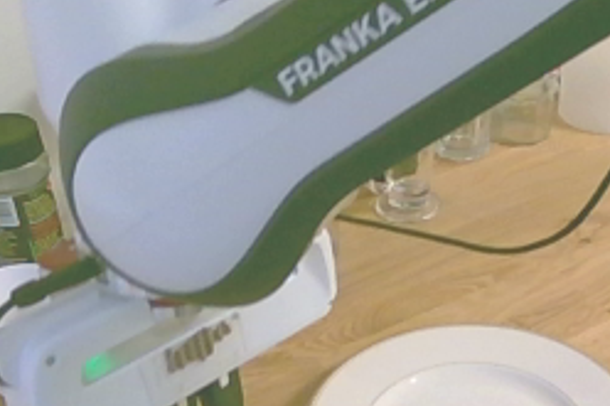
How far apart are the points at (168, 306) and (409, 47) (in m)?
0.245
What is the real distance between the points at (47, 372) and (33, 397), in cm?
1.4
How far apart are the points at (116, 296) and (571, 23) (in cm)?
28.2
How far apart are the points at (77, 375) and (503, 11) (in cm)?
29.5
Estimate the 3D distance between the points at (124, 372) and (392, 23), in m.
0.274
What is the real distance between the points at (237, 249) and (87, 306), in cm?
17.5
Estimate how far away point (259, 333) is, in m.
0.551
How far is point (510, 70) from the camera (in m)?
0.283
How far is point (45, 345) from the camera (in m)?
0.452
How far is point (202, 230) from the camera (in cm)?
32.3
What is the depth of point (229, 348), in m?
0.538
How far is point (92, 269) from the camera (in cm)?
47.0
